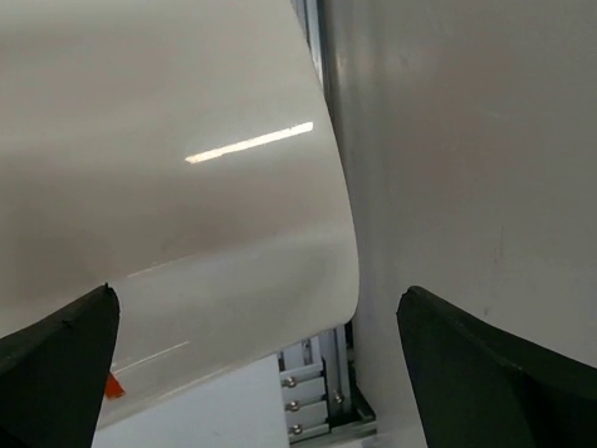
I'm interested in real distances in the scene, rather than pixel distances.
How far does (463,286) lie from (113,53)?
244mm

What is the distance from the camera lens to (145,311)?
0.170m

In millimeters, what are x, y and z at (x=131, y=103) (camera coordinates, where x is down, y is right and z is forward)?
(-38, -53, 153)

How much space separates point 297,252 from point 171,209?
49 millimetres

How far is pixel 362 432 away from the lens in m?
0.530

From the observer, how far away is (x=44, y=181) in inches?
5.80

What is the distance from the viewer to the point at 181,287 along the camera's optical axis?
0.171 metres

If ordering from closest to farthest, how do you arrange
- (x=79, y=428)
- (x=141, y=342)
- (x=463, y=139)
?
(x=79, y=428), (x=141, y=342), (x=463, y=139)

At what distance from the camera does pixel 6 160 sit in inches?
5.63

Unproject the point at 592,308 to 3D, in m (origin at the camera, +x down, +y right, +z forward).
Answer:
(0.036, 0.125, 0.217)

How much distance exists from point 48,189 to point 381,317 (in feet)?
1.146

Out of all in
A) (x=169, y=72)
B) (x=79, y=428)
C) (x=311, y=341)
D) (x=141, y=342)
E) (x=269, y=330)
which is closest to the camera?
(x=79, y=428)

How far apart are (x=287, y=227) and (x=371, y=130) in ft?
0.772

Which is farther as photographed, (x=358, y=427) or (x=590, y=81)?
(x=358, y=427)

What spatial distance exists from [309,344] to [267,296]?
1.085 ft

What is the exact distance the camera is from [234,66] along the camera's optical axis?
162 millimetres

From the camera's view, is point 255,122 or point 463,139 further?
point 463,139

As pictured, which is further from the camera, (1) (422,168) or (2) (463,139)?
(1) (422,168)

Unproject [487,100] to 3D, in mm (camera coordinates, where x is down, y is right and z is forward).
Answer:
(-62, 94, 253)

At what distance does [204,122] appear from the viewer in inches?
6.28

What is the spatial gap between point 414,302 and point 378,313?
324 mm

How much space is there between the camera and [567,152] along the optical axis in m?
0.212

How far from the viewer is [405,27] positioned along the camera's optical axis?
1.033 ft
